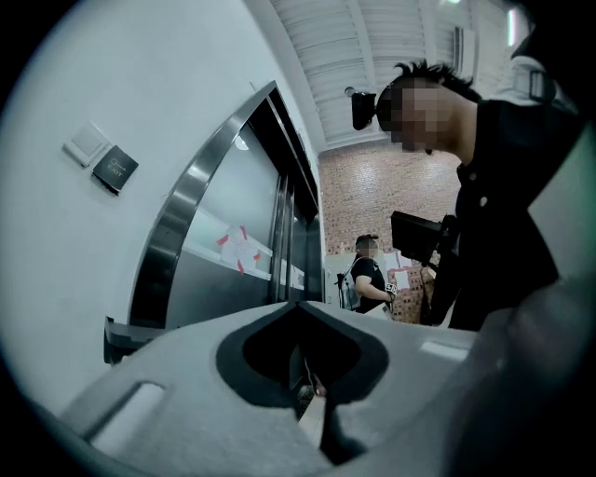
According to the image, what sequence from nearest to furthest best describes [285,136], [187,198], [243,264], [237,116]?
[187,198] → [237,116] → [243,264] → [285,136]

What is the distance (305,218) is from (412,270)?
2.083m

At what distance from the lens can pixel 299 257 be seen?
1856mm

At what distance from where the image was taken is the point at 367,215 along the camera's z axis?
2783 mm

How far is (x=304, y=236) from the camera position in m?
2.217

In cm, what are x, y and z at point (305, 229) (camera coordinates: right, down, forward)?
(11.9, -10.3, 237.2)

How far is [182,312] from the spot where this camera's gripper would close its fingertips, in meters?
0.618

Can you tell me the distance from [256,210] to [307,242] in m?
1.372

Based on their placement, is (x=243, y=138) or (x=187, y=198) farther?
(x=243, y=138)

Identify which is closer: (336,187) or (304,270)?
(304,270)

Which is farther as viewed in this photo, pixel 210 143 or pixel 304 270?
pixel 304 270

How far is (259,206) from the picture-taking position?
111.0 centimetres

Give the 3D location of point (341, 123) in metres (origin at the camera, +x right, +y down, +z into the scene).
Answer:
(1.435, -3.807, 3.908)

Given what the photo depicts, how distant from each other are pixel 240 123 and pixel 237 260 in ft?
2.498

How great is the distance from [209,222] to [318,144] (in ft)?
15.980

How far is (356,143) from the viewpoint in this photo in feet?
13.591

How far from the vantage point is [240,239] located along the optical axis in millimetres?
848

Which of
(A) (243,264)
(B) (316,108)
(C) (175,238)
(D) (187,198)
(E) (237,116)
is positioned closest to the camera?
(C) (175,238)

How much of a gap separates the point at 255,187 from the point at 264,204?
0.563 feet

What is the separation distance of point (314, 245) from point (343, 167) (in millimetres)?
2809

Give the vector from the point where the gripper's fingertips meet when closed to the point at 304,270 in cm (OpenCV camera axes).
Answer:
(8.1, 45.6, 189.1)

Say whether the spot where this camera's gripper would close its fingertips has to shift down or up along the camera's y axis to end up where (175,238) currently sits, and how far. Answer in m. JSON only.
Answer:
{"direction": "up", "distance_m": 0.047}

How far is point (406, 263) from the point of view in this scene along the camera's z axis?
2.076 meters

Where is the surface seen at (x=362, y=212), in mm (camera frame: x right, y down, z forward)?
(1375, -492, 2854)

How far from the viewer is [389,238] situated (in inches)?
94.54

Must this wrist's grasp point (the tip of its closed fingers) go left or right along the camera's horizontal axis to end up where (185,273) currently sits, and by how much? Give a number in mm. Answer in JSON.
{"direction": "left", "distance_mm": 475}

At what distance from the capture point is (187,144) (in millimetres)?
353
